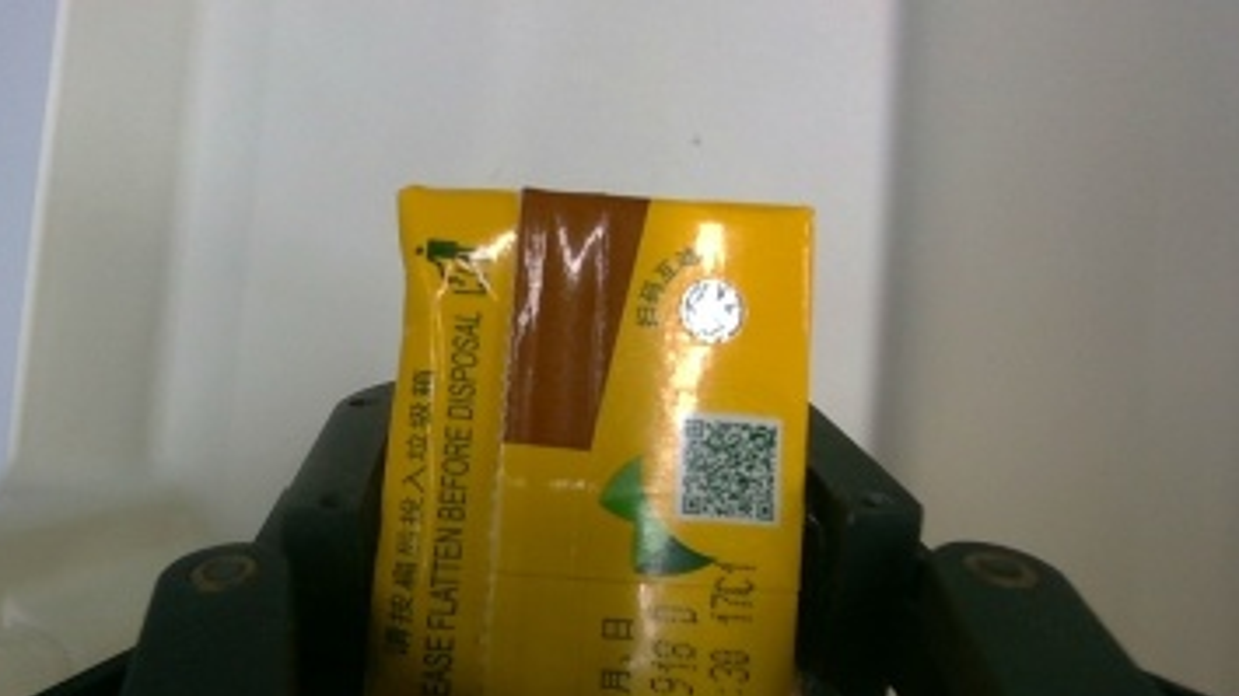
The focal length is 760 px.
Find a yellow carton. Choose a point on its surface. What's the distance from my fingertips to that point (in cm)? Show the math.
Where the fingertips would meet: pixel (583, 463), depth: about 11.2 cm
Yellow carton: pixel (579, 690), depth: about 7.0 cm
Ahead = object depth - fingertip depth = 7.0 - 11.2 = -4.2 cm
Right of the fingertips: about -0.4 cm
Down from the fingertips: about 1.9 cm
Straight-line distance = sqrt(ahead^2 + right^2 + down^2) = sqrt((-4.2)^2 + (-0.4)^2 + 1.9^2) = 4.6 cm
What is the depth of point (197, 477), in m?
0.178
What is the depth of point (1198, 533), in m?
0.177
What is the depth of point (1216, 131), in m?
0.186
